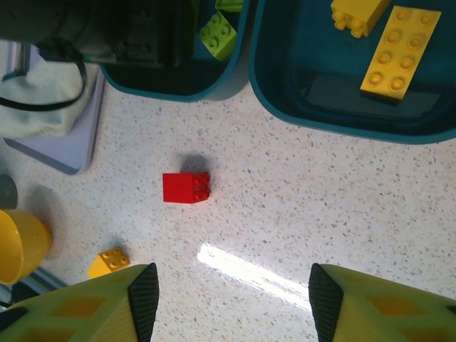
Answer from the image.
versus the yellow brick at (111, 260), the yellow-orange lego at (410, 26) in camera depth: closer
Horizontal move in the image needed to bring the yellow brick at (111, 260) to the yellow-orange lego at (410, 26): right.
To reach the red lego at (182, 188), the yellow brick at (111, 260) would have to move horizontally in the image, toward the right.
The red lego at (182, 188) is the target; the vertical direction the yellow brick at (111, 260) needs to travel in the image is up.
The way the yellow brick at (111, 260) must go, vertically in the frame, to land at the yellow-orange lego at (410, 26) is up.
